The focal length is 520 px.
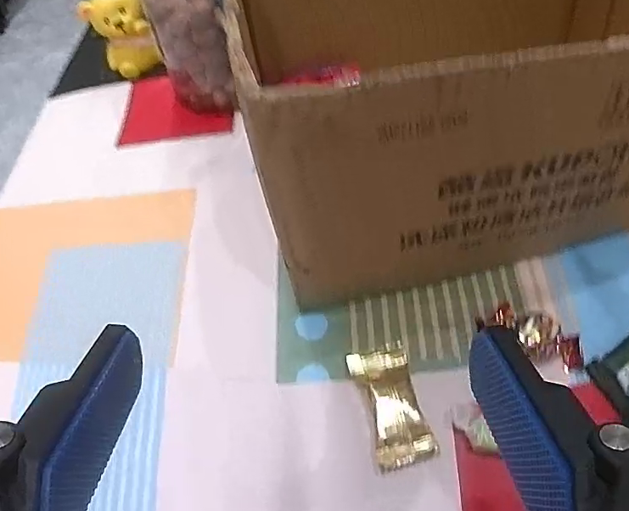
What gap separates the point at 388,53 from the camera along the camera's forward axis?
1.024 feet

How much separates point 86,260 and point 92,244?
1.2 cm

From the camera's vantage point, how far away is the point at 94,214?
341 mm

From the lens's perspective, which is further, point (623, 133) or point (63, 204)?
point (63, 204)

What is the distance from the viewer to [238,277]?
0.301 metres

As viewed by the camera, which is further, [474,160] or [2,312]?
[2,312]

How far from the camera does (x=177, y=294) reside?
29.8 centimetres

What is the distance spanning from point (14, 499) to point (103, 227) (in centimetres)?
29.1

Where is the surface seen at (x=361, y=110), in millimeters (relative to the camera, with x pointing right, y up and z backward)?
(15, 46, -163)

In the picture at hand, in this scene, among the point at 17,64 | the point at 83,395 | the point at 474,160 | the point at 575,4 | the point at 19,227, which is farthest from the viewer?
the point at 17,64

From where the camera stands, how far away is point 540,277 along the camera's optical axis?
276 mm

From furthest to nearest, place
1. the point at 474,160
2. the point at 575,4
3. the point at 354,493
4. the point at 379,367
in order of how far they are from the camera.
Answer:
the point at 575,4 → the point at 379,367 → the point at 354,493 → the point at 474,160

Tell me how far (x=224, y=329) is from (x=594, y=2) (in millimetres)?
309

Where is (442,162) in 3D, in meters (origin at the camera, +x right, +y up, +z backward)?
(0.049, 0.035, -0.192)

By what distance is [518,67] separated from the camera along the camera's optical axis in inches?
6.16

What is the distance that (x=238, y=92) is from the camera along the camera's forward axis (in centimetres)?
16.7

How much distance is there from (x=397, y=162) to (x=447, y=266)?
0.095 metres

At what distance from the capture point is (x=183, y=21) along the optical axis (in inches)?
12.40

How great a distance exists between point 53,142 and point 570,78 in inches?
15.28

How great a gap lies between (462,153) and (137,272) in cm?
21.1

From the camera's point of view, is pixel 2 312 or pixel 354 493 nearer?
pixel 354 493

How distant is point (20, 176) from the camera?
0.374 m

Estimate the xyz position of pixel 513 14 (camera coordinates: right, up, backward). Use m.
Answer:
(0.133, 0.155, -0.299)
